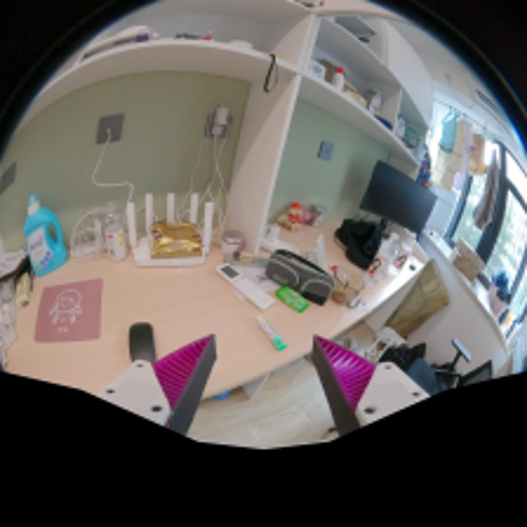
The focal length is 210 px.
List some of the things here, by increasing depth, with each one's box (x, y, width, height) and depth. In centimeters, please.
black computer mouse: [129, 322, 29, 40], 33.3 cm
green and white tube: [256, 315, 31, 36], 45.4 cm
clear plastic bottle: [104, 202, 23, 59], 46.4 cm
gold foil package: [151, 221, 51, 38], 53.9 cm
green packet: [275, 287, 36, 26], 55.5 cm
white wifi router: [127, 193, 87, 75], 55.8 cm
black pencil case: [266, 249, 68, 57], 56.0 cm
white remote control: [216, 264, 59, 47], 57.8 cm
glass jar: [221, 231, 21, 30], 64.2 cm
black computer monitor: [346, 160, 92, 108], 100.9 cm

